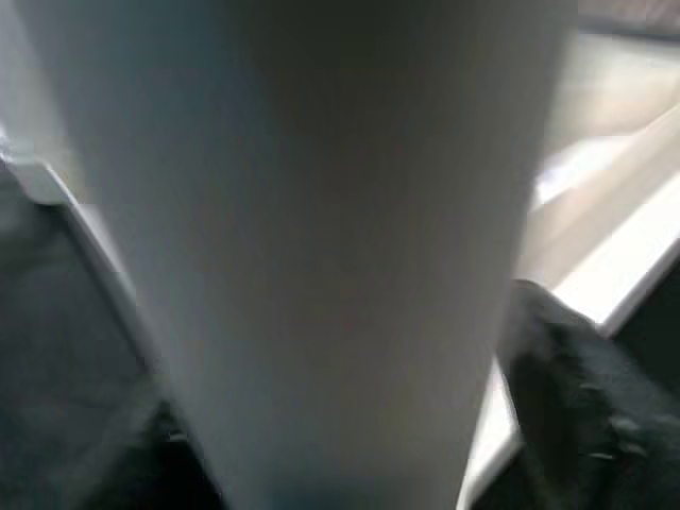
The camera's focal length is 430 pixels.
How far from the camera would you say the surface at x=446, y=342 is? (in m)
0.060 meters
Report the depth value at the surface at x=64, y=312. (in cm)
22.2 centimeters
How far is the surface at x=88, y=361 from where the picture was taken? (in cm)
20.0 centimeters
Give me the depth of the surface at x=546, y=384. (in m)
0.069 meters
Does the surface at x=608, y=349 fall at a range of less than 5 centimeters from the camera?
no
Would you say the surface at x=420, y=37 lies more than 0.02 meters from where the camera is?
yes
